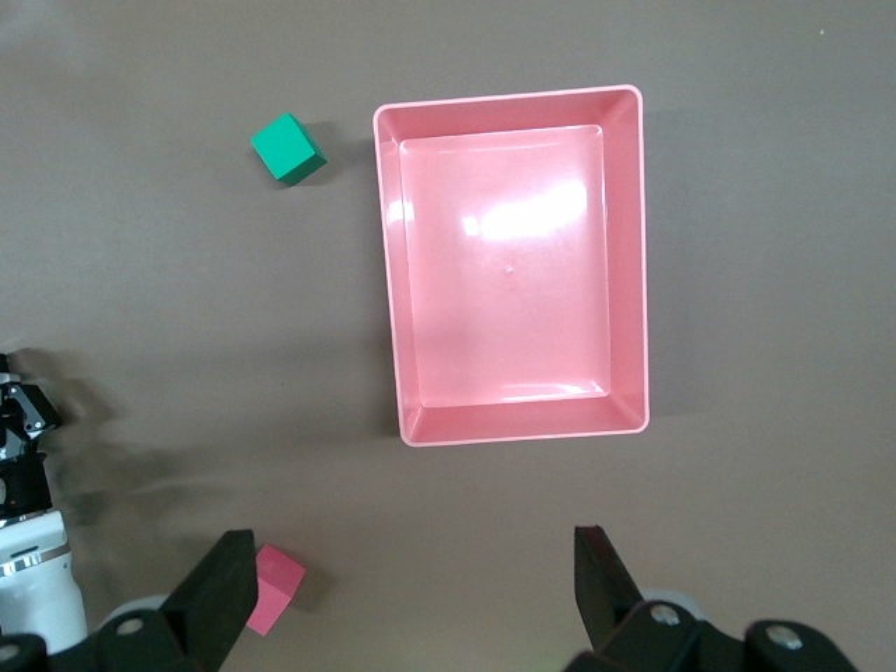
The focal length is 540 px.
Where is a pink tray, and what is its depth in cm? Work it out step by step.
Pixel: (511, 102)
Edges: (506, 95), (530, 438)
Apparent span = √((530 - 506)² + (438 - 95)²) = 344 px
True span ≈ 32.6 cm
Depth = focal length · true span / apparent span = 540 · 32.6 / 344 = 51.2 cm
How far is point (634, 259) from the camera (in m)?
0.52
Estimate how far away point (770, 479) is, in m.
0.63
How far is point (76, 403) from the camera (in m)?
0.64
